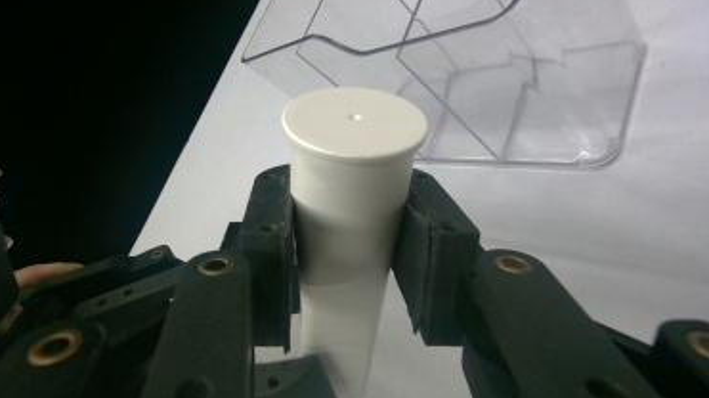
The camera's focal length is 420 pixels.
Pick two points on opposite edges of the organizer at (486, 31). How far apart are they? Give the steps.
Actual size ≈ 16.5 cm
Opposite edges: (243, 57), (643, 57)
Apparent size = 643 - 243 = 400 px
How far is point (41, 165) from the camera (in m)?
0.813
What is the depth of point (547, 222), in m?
0.159
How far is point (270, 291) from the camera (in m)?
0.074
